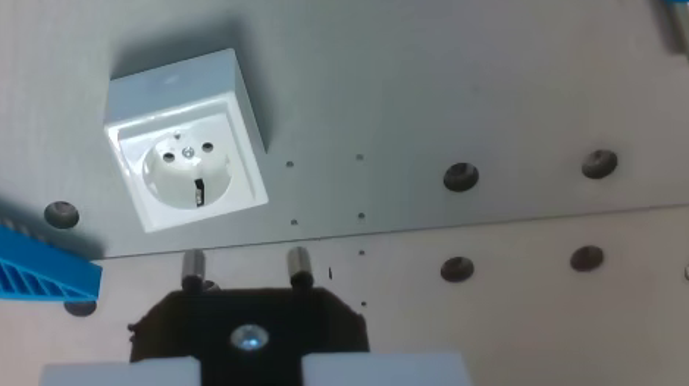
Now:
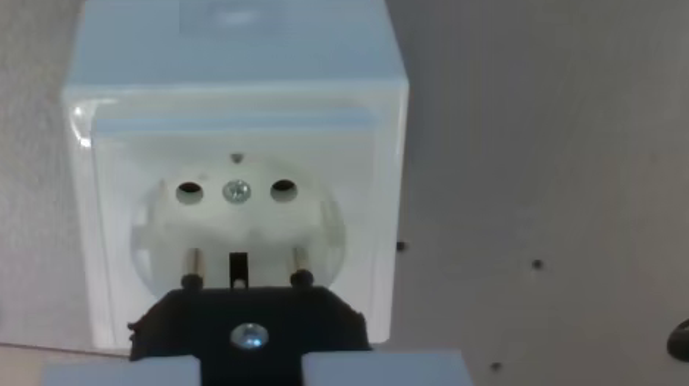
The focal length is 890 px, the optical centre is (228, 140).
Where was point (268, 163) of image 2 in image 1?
[195, 136]
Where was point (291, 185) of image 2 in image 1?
[210, 144]
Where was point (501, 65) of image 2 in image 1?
[300, 69]
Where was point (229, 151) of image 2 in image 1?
[174, 134]
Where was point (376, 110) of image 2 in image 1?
[224, 105]
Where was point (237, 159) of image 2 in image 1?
[177, 136]
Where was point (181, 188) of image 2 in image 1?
[165, 156]
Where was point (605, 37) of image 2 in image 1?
[342, 45]
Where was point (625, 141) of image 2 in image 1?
[373, 89]
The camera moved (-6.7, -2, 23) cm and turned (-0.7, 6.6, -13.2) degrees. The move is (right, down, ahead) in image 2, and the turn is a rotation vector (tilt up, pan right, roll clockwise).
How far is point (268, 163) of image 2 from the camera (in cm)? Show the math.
In image 1: (195, 136)
Lens distortion: small
With the camera's turn undone = (195, 136) rotated by (0.7, -6.6, 13.2) degrees = (95, 106)
Disparity in x = 95 − 268 = -173 px
Pixels from centre = 95 − 228 = -133 px
Depth = (focal length × move right − pixels from centre × move ahead) ÷ disparity = (890 × (-6.7) − (-133) × 23) ÷ (-173) = (-5963 − (-3059)) ÷ (-173) = -2904 ÷ (-173) = 16.8 cm
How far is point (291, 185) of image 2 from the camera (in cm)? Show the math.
In image 1: (210, 144)
Lens distortion: small
With the camera's turn undone = (210, 144) rotated by (0.7, -6.6, 13.2) degrees = (108, 117)
Disparity in x = 108 − 291 = -183 px
Pixels from centre = 108 − 228 = -120 px
Depth = (focal length × move right − pixels from centre × move ahead) ÷ disparity = (890 × (-6.7) − (-120) × 23) ÷ (-183) = (-5963 − (-2760)) ÷ (-183) = -3203 ÷ (-183) = 17.5 cm
